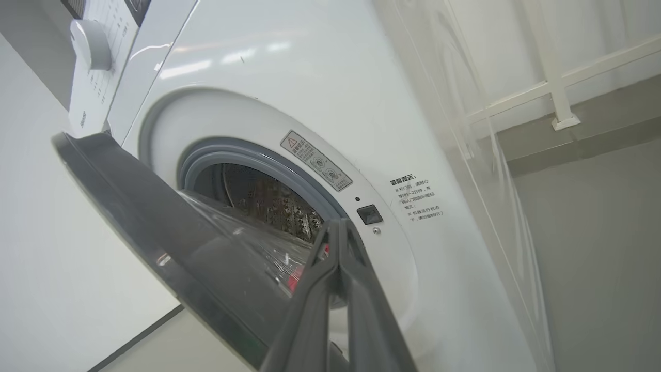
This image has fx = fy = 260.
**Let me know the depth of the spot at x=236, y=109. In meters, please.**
About 0.249 m from the camera.

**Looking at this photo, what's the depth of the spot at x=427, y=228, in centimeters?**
I'd say 21.4 cm.

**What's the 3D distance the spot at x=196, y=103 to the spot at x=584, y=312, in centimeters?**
The distance is about 67.7 cm.

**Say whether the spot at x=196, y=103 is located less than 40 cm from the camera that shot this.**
yes

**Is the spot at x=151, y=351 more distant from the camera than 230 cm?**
no

